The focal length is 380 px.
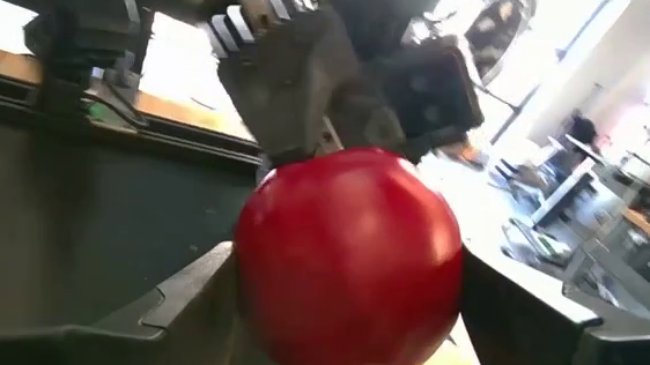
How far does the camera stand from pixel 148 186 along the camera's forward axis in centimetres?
44.7

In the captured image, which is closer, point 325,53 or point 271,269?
point 271,269

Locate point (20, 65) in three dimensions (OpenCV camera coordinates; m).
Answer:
(-0.424, -0.163, 0.516)

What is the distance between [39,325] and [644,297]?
3.002 m

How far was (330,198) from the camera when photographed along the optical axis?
9.4cm

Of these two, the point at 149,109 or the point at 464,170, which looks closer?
the point at 149,109

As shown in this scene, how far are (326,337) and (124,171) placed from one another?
1.429 feet

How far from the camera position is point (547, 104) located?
445.8 centimetres

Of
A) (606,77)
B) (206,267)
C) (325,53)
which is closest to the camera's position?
(206,267)

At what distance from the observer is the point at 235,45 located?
15.8 cm

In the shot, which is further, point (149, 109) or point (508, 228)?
point (508, 228)

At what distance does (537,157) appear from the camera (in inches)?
176.49

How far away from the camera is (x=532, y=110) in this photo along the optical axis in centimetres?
452.7

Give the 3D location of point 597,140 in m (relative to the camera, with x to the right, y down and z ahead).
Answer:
(3.083, -0.477, 4.260)

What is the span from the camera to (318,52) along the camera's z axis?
16.0cm

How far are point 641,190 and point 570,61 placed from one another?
7.543 ft

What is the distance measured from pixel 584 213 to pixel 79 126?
443.4cm

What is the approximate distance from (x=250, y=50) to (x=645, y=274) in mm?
3118

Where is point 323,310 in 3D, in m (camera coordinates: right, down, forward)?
(0.000, 0.030, 0.088)

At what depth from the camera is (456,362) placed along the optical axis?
1.076 feet

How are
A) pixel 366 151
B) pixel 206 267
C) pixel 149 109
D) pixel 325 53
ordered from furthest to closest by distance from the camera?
pixel 149 109 → pixel 325 53 → pixel 366 151 → pixel 206 267

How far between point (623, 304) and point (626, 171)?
957 millimetres

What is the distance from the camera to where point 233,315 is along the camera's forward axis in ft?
0.312
